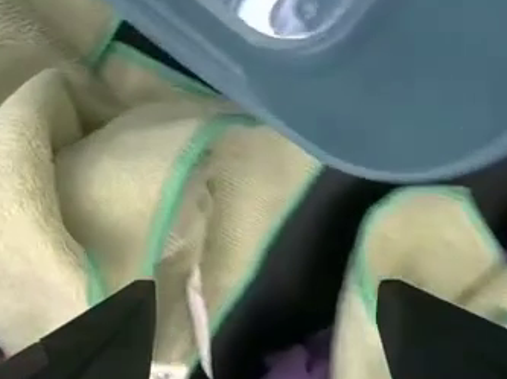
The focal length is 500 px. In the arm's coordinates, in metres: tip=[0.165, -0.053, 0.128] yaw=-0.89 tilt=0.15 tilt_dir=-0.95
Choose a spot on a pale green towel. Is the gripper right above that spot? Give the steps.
Pale green towel: at (37, 195)
Spot straight below the gripper: (199, 149)
Gap right in the picture: about -0.064 m
Gap up in the picture: about 0.004 m
Picture right, in the arm's axes = (cos(yaw), sin(yaw)) = (cos(-0.89), sin(-0.89)) = (0.629, -0.777)
Picture up, in the arm's axes = (-sin(yaw), cos(yaw)) = (0.777, 0.629)
Move = gap right * picture right + gap up * picture up = -0.064 * (0.629, -0.777) + 0.004 * (0.777, 0.629) = (-0.037, 0.052) m
Target = tip + move = (0.165, -0.053) + (-0.037, 0.052) = (0.128, -0.001) m
Distance to move = sqrt((-0.037)^2 + 0.052^2) = 0.064 m
Lined up (within 0.02 m)? 0.064 >= 0.02, so no
